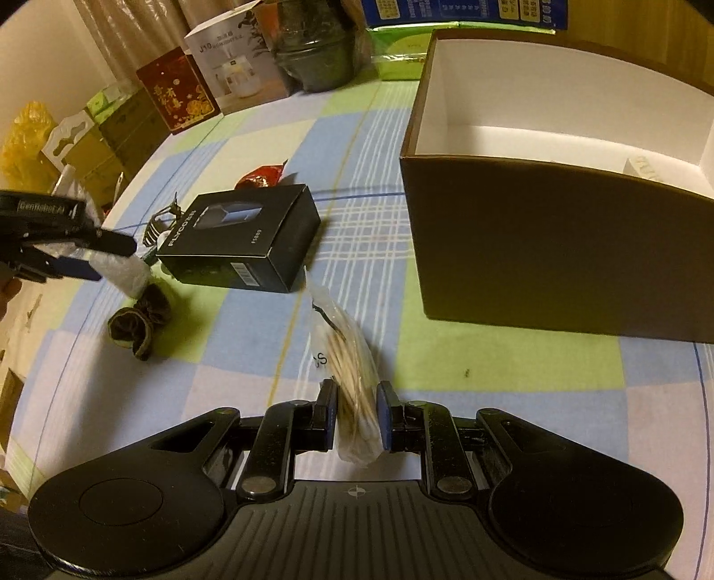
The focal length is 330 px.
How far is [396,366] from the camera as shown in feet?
0.645

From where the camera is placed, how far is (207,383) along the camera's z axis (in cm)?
22.1

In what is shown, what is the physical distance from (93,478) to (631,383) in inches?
9.60

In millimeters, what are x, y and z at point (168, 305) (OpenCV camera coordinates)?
(-157, -4, 251)

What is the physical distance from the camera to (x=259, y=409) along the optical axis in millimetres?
201

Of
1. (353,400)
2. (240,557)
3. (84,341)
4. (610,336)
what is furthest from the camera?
(84,341)

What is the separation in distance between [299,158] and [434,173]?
28.0 cm

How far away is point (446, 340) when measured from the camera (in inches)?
7.78

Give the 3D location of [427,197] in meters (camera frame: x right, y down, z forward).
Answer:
(0.028, -0.044, 0.125)

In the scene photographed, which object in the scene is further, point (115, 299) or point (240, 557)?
point (115, 299)

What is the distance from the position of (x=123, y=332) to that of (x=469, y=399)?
0.840 ft

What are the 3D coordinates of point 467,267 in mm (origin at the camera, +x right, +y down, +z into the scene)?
(55, -20, 155)

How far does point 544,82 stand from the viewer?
231 millimetres

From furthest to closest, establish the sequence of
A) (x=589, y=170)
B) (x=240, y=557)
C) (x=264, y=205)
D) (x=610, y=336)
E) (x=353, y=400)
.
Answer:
(x=264, y=205) > (x=610, y=336) > (x=353, y=400) > (x=589, y=170) > (x=240, y=557)

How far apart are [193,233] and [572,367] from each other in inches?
11.60

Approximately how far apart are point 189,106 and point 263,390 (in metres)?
0.562

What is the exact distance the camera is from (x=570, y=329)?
0.175m

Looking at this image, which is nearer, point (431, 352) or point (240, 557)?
point (240, 557)

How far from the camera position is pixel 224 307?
256mm

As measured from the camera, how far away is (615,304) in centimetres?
14.2

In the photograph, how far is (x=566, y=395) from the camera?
0.522ft

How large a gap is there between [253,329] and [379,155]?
212mm

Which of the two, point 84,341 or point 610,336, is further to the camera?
point 84,341
